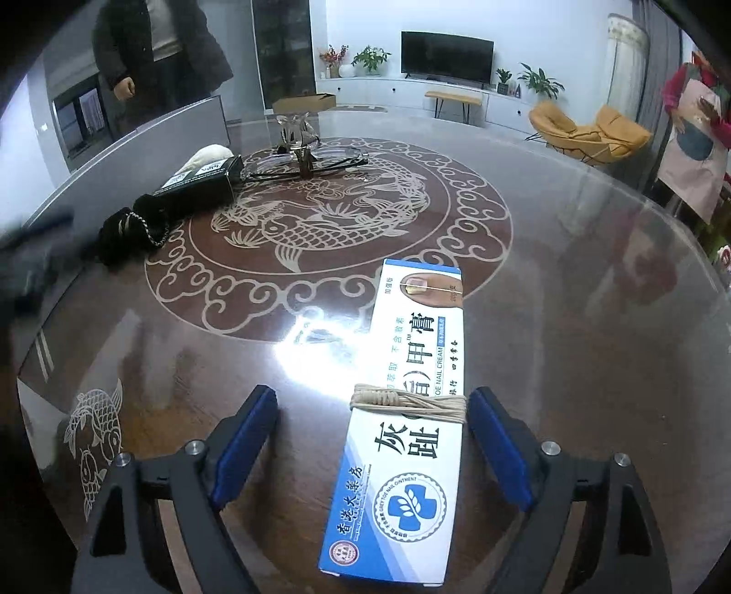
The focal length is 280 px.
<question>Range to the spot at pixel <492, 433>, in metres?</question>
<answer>0.085</answer>
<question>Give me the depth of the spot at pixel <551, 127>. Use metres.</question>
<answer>1.199</answer>
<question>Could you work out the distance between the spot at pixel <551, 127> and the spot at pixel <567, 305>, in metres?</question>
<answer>1.871</answer>
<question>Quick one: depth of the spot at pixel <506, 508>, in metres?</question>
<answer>0.087</answer>
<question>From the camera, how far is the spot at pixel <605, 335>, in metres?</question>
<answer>0.136</answer>
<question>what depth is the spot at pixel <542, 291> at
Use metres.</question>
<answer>0.159</answer>
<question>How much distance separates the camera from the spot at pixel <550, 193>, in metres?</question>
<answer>0.250</answer>
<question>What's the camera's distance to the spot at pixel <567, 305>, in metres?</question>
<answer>0.152</answer>
